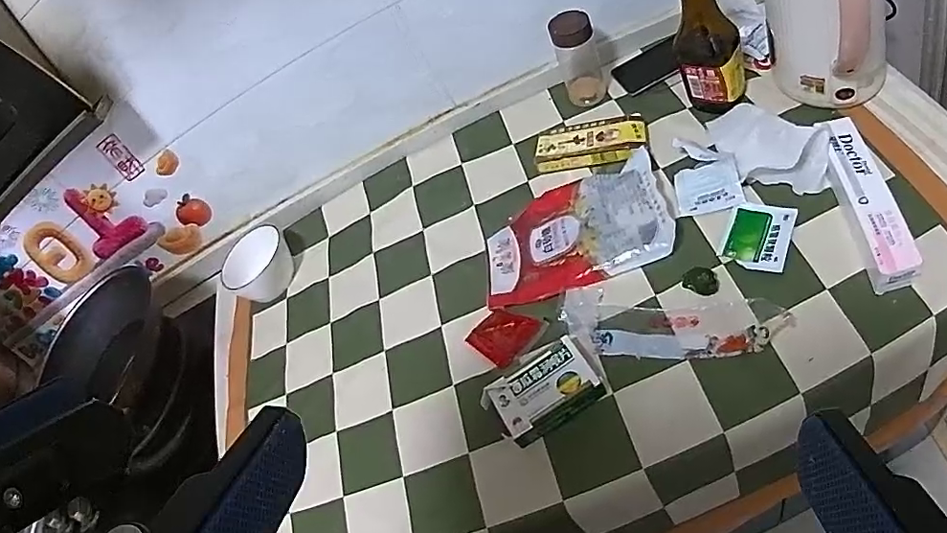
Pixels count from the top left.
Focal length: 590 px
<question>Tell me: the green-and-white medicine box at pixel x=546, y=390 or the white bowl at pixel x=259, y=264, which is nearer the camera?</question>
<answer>green-and-white medicine box</answer>
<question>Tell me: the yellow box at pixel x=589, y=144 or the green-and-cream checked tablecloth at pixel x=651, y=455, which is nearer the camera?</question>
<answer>green-and-cream checked tablecloth</answer>
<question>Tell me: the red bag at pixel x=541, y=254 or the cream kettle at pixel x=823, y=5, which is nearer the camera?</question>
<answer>cream kettle</answer>
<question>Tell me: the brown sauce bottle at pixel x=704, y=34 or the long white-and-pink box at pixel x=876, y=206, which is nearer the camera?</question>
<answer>long white-and-pink box</answer>
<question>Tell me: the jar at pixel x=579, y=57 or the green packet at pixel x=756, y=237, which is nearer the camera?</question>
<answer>green packet</answer>
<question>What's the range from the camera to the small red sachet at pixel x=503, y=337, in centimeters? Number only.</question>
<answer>61.2</answer>
